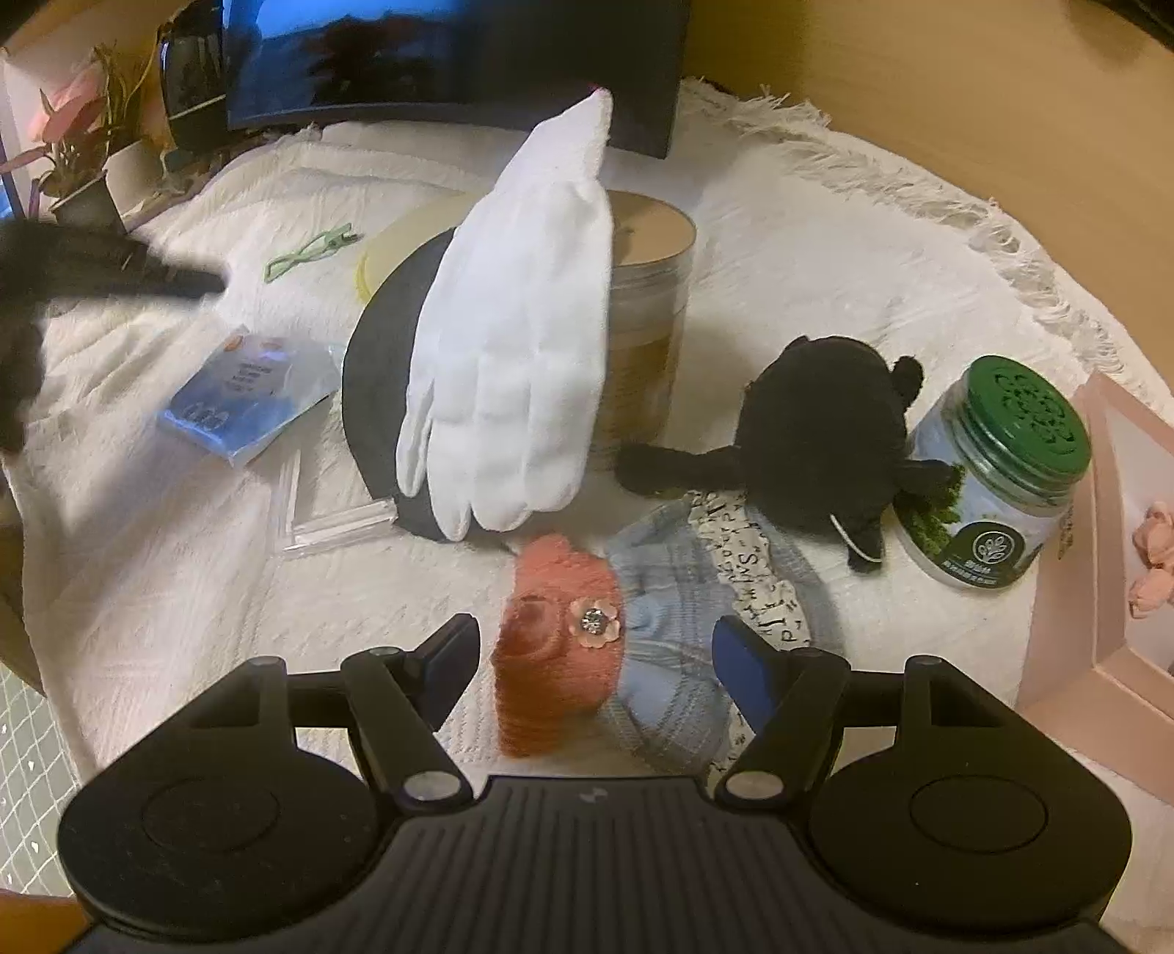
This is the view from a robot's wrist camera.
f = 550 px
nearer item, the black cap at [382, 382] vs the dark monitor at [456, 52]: black cap
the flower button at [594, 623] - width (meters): 0.016
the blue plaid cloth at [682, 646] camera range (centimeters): 17.0
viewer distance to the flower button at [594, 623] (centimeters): 17.4
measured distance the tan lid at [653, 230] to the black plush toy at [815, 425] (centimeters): 9.3
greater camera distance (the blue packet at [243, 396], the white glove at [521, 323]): blue packet
